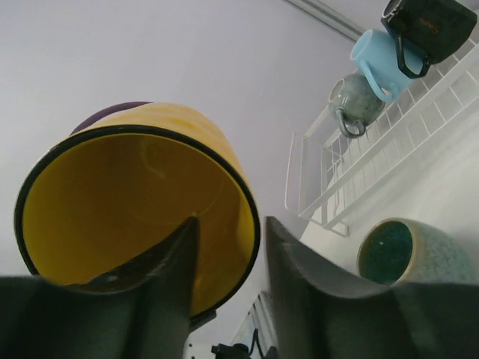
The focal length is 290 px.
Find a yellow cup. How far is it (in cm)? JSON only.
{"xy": [114, 188], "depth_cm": 16.7}
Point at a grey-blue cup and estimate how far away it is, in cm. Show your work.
Location: (355, 105)
Endpoints: (337, 83), (368, 125)
Apparent size = sqrt((368 - 337)^2 + (125 - 83)^2) = 52 px
Real size: about 10.3 cm
Depth = focal length * real size / apparent size = 290 * 10.3 / 52 = 57.4 cm
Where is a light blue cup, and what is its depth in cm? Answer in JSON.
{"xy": [373, 54], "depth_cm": 49.7}
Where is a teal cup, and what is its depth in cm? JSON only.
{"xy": [403, 250], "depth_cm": 39.1}
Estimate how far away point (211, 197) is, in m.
0.178
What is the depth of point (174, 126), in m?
0.110
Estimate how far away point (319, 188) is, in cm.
76.5
